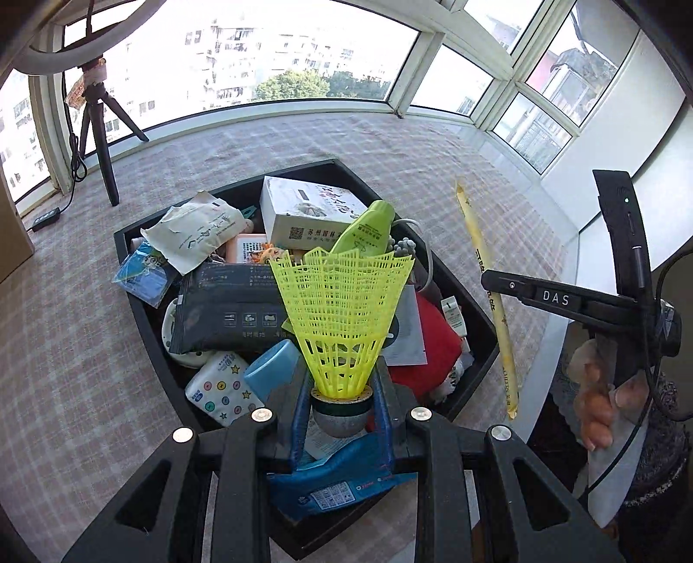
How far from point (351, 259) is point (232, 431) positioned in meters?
0.08

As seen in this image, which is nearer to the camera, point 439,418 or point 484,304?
point 439,418

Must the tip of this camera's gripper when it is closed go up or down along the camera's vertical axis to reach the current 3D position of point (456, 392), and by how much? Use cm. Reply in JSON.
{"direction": "down", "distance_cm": 6.8}

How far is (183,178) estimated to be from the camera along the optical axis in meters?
0.33

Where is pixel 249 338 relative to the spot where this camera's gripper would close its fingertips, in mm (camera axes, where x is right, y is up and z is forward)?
(-66, 3, 48)

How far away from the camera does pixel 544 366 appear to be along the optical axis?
0.36m

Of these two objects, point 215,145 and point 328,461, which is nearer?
point 328,461

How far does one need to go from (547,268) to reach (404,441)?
67.9 centimetres

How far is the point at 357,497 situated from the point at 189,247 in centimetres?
24.9

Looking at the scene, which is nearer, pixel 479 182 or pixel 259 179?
pixel 259 179

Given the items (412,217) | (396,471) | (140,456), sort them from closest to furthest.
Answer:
(396,471) < (140,456) < (412,217)

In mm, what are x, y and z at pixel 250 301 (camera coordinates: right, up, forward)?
(-69, -7, 191)

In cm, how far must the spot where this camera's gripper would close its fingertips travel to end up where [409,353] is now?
8.1

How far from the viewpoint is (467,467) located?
62 millimetres

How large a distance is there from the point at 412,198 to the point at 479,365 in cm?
31.5

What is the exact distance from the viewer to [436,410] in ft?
0.78

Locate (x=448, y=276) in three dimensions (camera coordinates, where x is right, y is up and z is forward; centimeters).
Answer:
(12.9, 2.0, 30.5)

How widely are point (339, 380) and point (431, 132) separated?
878 millimetres

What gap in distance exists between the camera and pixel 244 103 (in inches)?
17.27

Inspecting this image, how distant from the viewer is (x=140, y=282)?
0.612ft

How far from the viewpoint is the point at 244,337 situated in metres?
0.18

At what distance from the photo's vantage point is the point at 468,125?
1.01 m

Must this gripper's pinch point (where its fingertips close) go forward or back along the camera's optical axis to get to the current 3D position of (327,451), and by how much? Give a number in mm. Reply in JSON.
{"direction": "forward", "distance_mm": 37}

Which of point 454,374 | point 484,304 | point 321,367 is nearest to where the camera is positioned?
point 321,367

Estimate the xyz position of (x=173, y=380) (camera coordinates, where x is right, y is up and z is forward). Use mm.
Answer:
(-128, -66, 164)

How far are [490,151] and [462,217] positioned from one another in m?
0.71

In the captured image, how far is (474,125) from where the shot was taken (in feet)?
3.47
